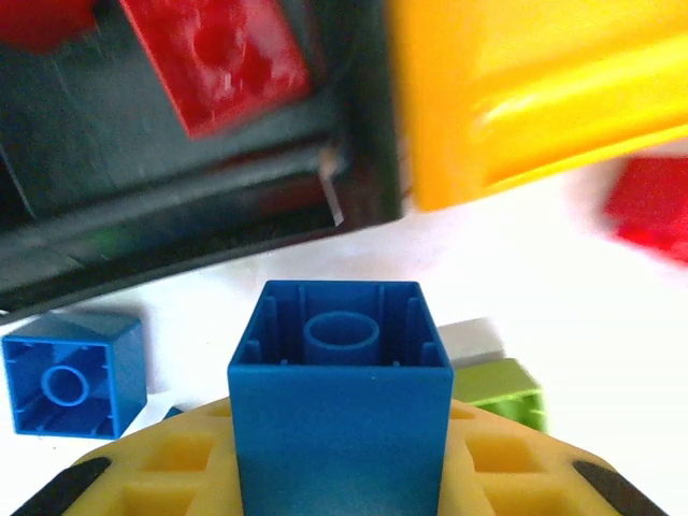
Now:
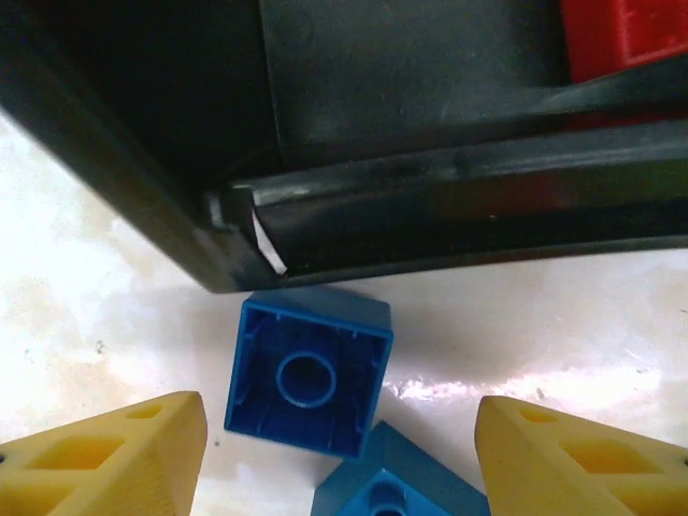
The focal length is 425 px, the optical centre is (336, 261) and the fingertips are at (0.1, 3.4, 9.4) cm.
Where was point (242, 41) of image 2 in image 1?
out of view
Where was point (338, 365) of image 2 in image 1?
[86, 370]
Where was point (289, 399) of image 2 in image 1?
[58, 402]
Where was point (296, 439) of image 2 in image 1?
[72, 431]
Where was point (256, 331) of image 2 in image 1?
[22, 357]
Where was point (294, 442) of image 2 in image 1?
[71, 433]
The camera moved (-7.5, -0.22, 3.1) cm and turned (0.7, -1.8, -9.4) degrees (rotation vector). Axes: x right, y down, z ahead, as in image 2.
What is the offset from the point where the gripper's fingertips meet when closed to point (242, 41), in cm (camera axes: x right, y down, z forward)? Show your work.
Match in image 1: out of view, so can't triangulate
Estimated depth ~ 7.9 cm
Right of the camera = (x - centre x) * depth / focal length = (242 - 336) * 7.9 / 425 = -1.7 cm
Down from the camera = (y - centre y) * depth / focal length = (41 - 261) * 7.9 / 425 = -4.1 cm
Offset = (right, down, depth) - fingertips = (-1.7, -4.1, 7.9) - (0.1, 3.4, 9.4) = (-1.8, -7.5, -1.5) cm
Would closing now pinch that exact spot? no
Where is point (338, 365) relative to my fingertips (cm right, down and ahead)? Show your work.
Match in image 1: (86, 370)
Lens distortion: small
With the camera's turn undone = (86, 370) rotated by (-0.7, 1.8, 9.4) degrees = (88, 333)
Shift in x = 88 - 338 = -250 px
Pixels from centre = 88 - 336 = -248 px
Depth = (focal length * move right - pixels from centre * move ahead) / shift = (425 * (-7.5) - (-248) * 3.1) / (-250) = (-3187.5 - (-768.8)) / (-250) = -2418.7 / (-250) = 9.7 cm
Right of the camera = (x - centre x) * depth / focal length = (338 - 336) * 9.7 / 425 = 0.0 cm
Down from the camera = (y - centre y) * depth / focal length = (365 - 261) * 9.7 / 425 = 2.4 cm
Offset = (right, down, depth) - fingertips = (0.0, 2.4, 9.7) - (0.1, 3.4, 9.4) = (-0.1, -1.0, 0.3) cm
Would closing now pinch that exact spot? maybe
